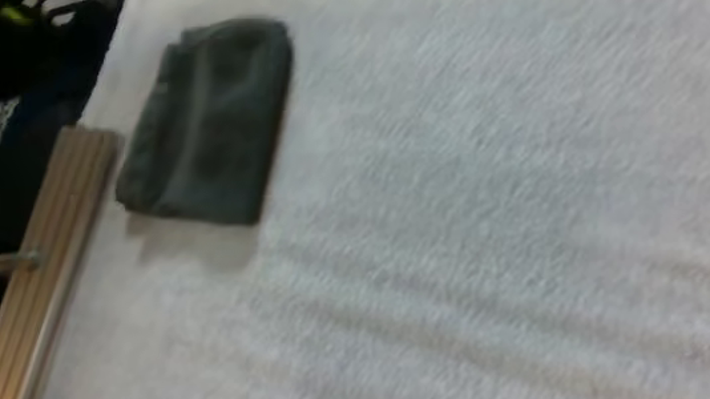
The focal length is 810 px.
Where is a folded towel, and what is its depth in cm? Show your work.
Location: (212, 120)
Opposite edges: (184, 218), (229, 19)
Apparent size = sqrt((229 - 184)^2 + (218 - 19)^2) = 204 px
True size ≈ 15.2 cm
Distance = focal length * true size / apparent size = 810 * 15.2 / 204 = 60.4 cm
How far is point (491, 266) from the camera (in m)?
0.46
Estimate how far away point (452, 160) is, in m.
0.50
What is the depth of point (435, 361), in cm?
46.5
